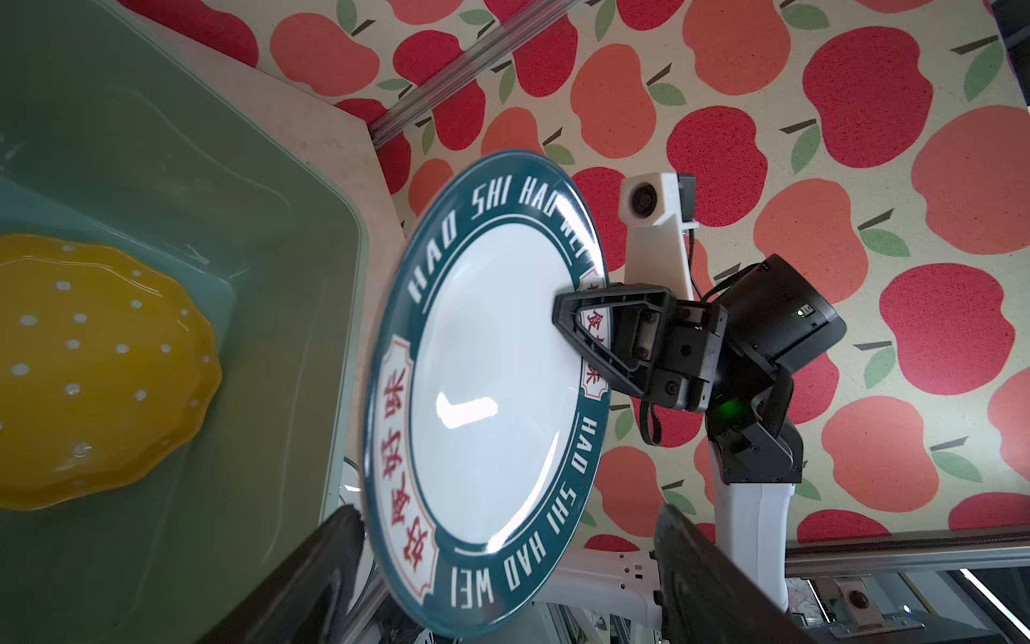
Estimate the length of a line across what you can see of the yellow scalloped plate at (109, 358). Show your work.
Physical size ≈ 19.1 cm
Opposite edges: (110, 247), (110, 488)
Apparent size = 488 - 247 = 241 px
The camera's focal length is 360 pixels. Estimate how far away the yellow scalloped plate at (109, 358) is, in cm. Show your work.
Depth = focal length · physical size / apparent size = 360 · 19.1 / 241 = 28.5 cm
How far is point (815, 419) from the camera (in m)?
0.605
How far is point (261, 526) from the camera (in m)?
0.259
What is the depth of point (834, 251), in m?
0.565
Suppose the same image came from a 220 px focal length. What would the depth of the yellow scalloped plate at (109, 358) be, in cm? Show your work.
Depth = focal length · physical size / apparent size = 220 · 19.1 / 241 = 17.4 cm
